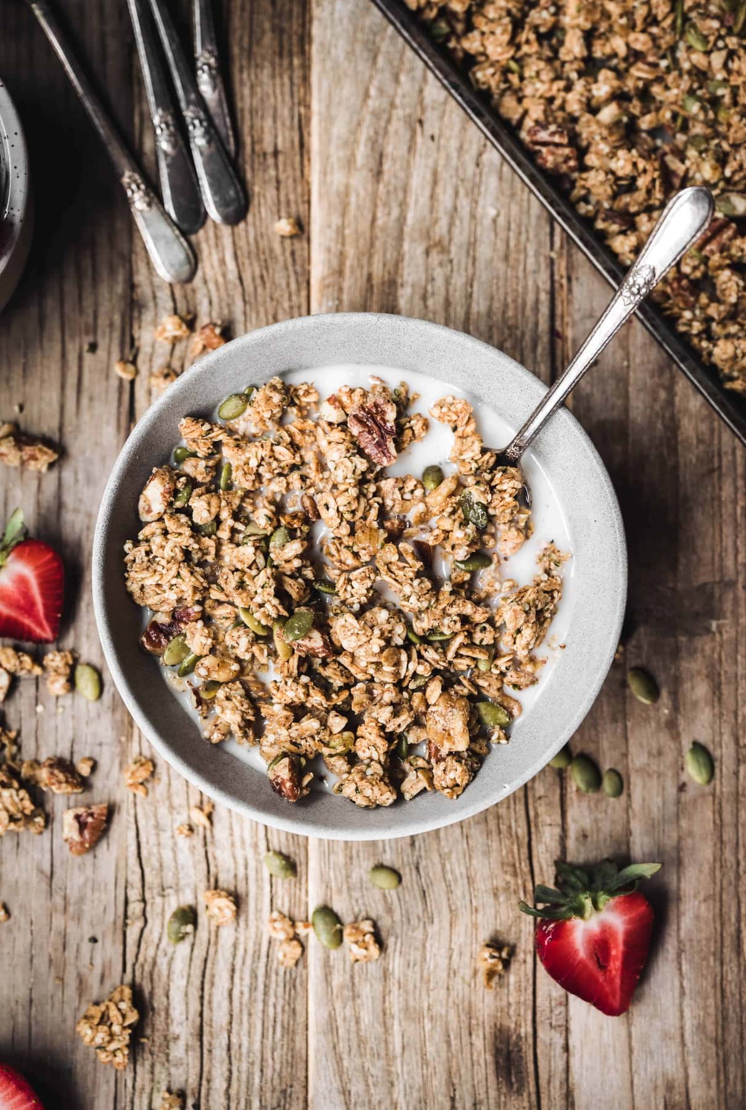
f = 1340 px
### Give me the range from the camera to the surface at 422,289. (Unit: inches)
17.1

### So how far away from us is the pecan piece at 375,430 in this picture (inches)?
15.6

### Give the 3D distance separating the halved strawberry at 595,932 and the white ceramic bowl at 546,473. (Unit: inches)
5.6

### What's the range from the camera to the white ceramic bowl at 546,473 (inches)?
15.9

